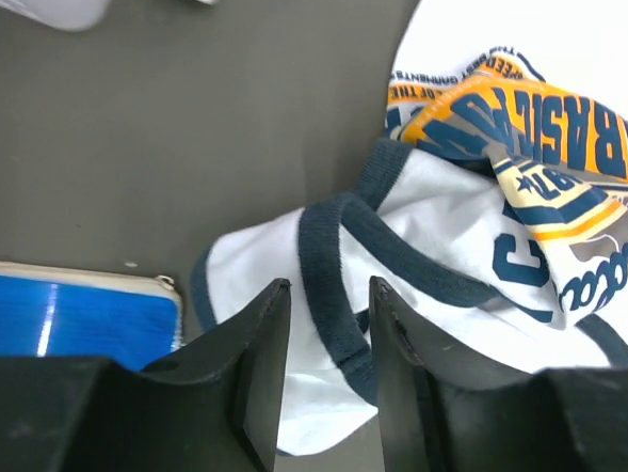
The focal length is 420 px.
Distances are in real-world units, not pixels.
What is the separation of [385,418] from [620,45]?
0.809ft

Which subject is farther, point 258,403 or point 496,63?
point 496,63

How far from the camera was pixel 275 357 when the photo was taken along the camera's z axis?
0.368 ft

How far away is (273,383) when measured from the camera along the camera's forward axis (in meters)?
0.11

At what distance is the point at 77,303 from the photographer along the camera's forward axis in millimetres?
179

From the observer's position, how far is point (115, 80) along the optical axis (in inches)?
7.65

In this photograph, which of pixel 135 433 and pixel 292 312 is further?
pixel 292 312

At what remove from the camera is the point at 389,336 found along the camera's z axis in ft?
0.31

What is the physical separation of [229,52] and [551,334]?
0.684ft

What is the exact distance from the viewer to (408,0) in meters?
0.24

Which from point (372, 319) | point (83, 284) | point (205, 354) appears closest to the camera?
point (205, 354)

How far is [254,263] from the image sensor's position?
6.27 inches

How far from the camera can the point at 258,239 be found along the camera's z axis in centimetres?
16.3

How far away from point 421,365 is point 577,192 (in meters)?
0.13

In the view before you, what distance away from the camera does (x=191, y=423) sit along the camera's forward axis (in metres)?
0.05

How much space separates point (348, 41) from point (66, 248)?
0.578 ft

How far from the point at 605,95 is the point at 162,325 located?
0.867 feet

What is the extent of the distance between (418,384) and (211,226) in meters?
0.15

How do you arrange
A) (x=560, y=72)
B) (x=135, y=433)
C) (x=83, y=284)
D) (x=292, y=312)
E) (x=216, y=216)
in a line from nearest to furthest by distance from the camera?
1. (x=135, y=433)
2. (x=292, y=312)
3. (x=83, y=284)
4. (x=216, y=216)
5. (x=560, y=72)

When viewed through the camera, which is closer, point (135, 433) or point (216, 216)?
point (135, 433)

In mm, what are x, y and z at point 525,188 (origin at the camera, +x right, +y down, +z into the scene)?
(77, -17, 149)

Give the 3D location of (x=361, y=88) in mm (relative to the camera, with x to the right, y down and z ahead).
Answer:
(27, -82, 229)

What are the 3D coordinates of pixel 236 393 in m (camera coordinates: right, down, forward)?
(-0.013, 0.027, 0.071)
